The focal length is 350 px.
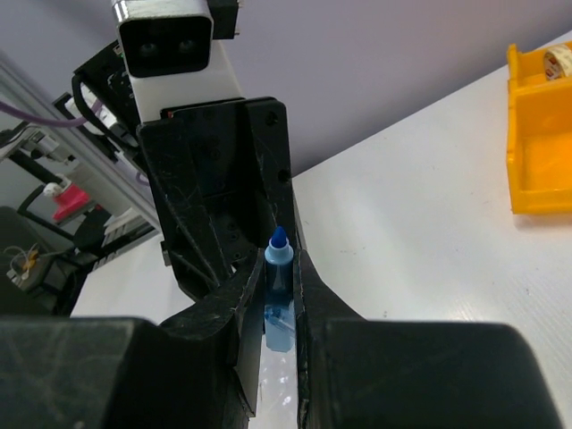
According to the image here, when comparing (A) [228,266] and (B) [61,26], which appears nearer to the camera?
(A) [228,266]

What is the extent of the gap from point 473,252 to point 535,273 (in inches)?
2.82

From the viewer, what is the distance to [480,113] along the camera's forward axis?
61.2 centimetres

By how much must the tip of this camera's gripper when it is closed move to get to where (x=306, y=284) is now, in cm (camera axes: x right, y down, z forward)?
(0.9, 0.2, -4.8)

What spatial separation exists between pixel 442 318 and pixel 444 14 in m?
0.55

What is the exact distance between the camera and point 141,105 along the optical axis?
0.18 metres

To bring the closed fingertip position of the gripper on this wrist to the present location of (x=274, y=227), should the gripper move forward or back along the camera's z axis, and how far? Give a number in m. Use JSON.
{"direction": "forward", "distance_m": 0.036}

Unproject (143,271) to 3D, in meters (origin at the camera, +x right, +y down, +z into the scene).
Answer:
(-0.345, 0.136, 0.801)

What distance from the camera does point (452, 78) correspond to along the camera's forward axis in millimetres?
710

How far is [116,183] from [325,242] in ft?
1.54

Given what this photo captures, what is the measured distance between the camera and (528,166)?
1.594 feet

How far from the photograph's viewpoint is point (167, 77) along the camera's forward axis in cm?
18.2

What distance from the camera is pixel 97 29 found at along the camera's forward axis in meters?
0.57

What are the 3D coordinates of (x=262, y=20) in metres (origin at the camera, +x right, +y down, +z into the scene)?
(-0.055, -0.331, 0.601)

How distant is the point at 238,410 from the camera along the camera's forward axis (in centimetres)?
7.8

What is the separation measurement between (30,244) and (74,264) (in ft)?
1.15

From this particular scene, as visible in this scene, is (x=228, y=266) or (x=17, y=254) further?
(x=17, y=254)

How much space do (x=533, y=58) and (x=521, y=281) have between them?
389mm

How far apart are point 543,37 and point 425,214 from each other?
0.49 meters

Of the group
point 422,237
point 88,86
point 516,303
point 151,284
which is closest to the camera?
point 88,86

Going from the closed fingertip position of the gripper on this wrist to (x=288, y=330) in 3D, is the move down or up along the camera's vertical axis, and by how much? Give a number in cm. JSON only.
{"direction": "down", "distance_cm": 3.2}

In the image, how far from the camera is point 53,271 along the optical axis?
2495 millimetres

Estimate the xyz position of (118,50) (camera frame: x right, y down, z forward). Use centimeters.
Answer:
(-11.1, -10.2, 21.9)

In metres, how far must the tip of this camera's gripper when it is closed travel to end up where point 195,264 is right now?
0.07

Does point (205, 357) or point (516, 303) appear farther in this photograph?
point (516, 303)

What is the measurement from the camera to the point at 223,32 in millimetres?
180

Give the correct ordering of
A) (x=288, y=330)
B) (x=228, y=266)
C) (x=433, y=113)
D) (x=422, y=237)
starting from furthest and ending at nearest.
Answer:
1. (x=433, y=113)
2. (x=422, y=237)
3. (x=228, y=266)
4. (x=288, y=330)
